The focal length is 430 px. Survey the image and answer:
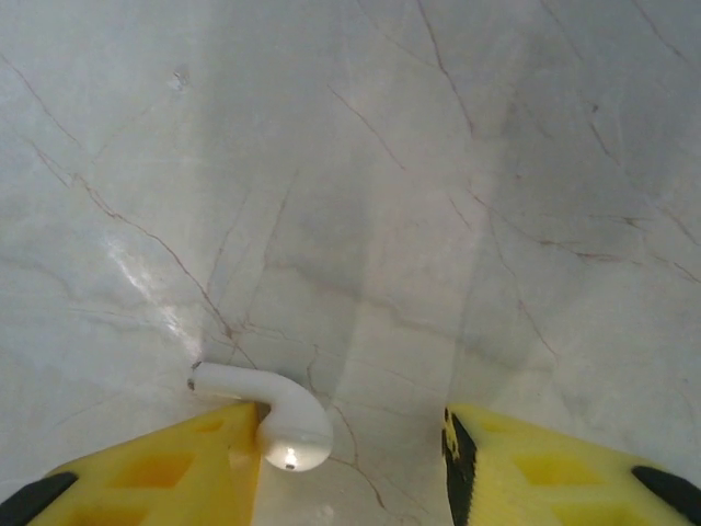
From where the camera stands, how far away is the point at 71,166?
0.092 metres

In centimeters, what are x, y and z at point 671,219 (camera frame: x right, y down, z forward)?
(7.0, -1.0, 9.1)

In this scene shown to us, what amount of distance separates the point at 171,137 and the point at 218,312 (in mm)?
39

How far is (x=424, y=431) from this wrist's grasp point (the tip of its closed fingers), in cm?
1.6

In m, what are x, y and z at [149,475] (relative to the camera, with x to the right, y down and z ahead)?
(-0.032, 0.035, 0.070)

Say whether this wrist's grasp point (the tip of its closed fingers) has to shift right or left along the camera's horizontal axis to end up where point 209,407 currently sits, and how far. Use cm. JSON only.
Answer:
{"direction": "left", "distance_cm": 3.1}

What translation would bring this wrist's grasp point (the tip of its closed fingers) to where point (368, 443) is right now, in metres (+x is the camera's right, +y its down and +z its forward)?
(0.004, 0.004, 0.002)

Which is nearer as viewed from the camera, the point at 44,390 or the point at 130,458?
the point at 130,458

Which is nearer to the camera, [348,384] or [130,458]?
[130,458]

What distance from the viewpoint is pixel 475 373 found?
0.306 feet

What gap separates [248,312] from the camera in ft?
0.305

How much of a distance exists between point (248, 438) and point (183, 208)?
49 mm

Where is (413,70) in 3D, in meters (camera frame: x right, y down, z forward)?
(0.014, -0.040, 0.090)

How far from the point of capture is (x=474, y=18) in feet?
0.291

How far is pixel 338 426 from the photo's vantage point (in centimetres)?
9.4

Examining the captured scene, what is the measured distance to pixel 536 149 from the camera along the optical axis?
0.296ft

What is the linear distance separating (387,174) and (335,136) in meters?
0.013

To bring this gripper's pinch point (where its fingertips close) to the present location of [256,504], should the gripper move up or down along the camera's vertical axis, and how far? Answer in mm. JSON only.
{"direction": "down", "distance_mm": 19}

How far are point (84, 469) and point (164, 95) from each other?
7.2 centimetres

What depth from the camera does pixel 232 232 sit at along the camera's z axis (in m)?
0.092

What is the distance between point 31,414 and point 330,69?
10.0 centimetres

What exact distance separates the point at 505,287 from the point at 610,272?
2.3 centimetres

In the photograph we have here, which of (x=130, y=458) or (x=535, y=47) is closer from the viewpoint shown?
(x=130, y=458)

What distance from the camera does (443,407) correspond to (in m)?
0.094

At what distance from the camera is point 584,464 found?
6.5cm
